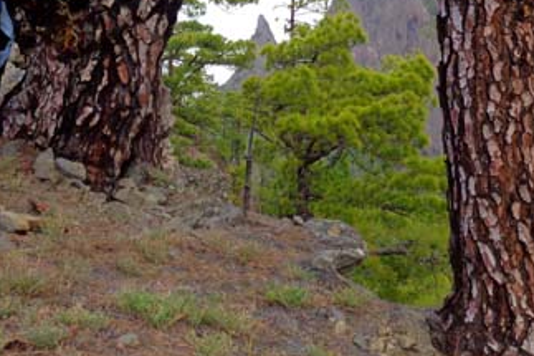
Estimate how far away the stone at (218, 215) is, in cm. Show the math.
Edges: (192, 220), (245, 213)
Actual span ≈ 36.0 cm
Apparent span = sqrt((245 - 192)^2 + (220 - 213)^2) = 53 px
Focal length ≈ 810 px
Distance = focal length * actual span / apparent span = 810 * 36.0 / 53 = 550.2 cm
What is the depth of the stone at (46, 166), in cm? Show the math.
Edges: (46, 150), (46, 181)
Actual span ≈ 20.3 cm
Apparent span = 181 - 150 = 31 px
Distance = focal length * actual span / apparent span = 810 * 20.3 / 31 = 530.4 cm
